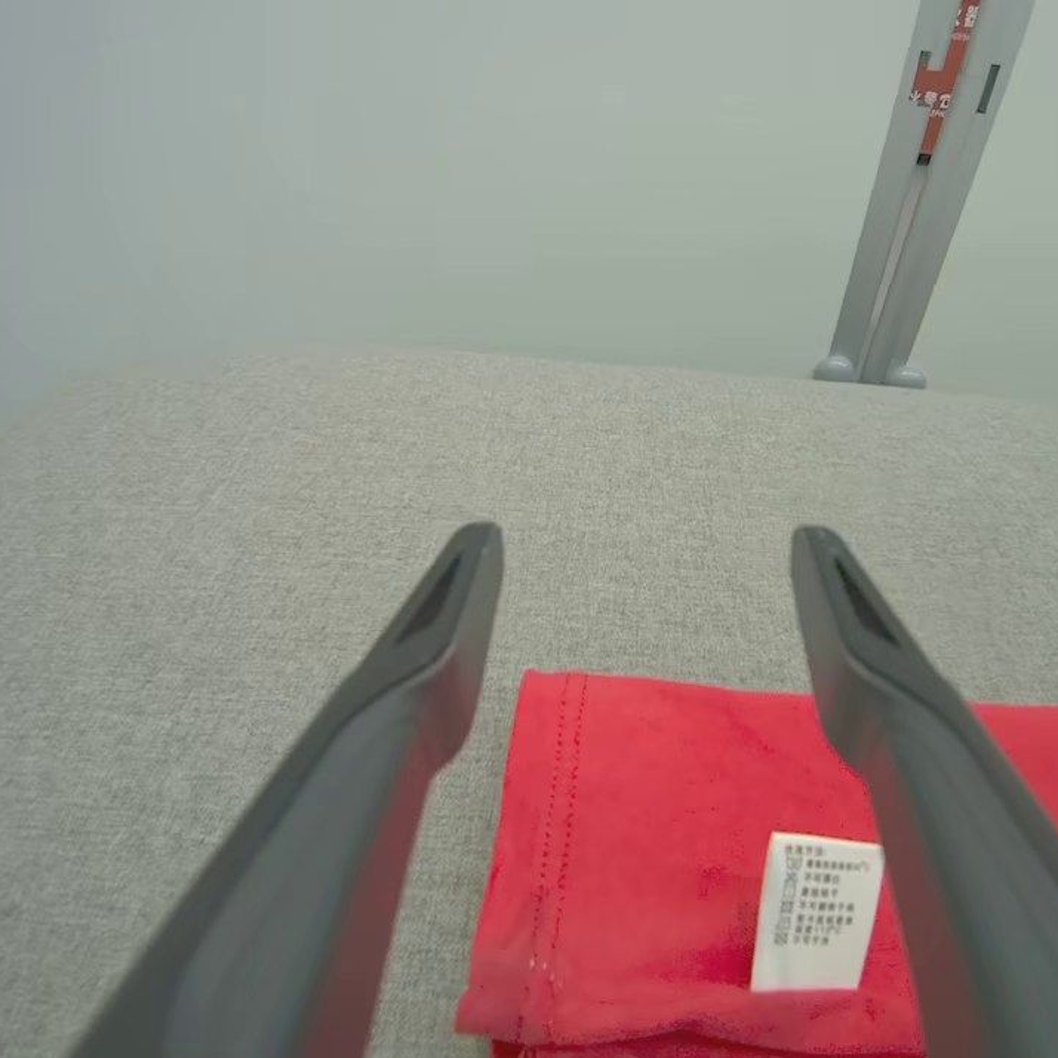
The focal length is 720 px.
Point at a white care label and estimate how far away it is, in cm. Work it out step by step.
Location: (820, 869)
Opposite edges: (809, 988), (827, 838)
Size in pixels = √((827 - 809)² + (988 - 838)²) = 151 px
Physical size ≈ 3.3 cm
Distance = focal length · physical size / size in pixels = 720 · 3.3 / 151 = 15.7 cm
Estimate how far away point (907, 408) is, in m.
0.386
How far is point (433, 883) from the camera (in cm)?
17.5
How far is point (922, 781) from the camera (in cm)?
6.9
